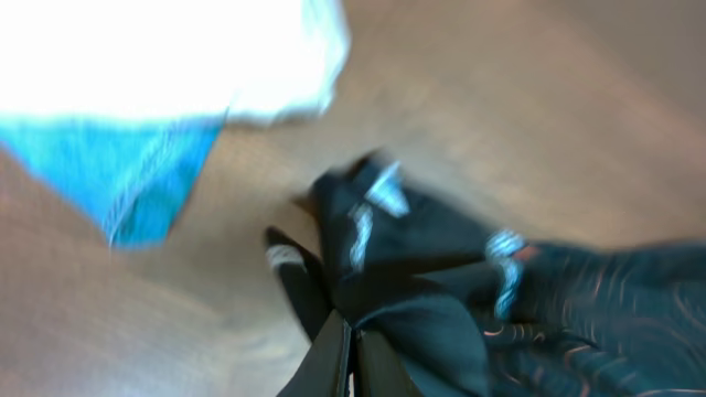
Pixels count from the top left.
[request] Which has the lower depth value, the spot at pixel (258, 55) or the spot at pixel (362, 39)?
(A) the spot at pixel (362, 39)
(B) the spot at pixel (258, 55)
[reply] B
[request] Taking the spot at pixel (64, 369) as the reference, how far behind it is the spot at pixel (564, 86) in depth?
(A) 272 mm
(B) 182 mm
[reply] B
[request] What's the z-distance of the spot at pixel (44, 285) from the camera?
(A) 145 mm
(B) 316 mm
[reply] B
[request] From this vantage point, how far off is the spot at pixel (158, 149)?
(A) 206 mm
(B) 126 mm
(C) 78 mm
(D) 334 mm
[reply] D
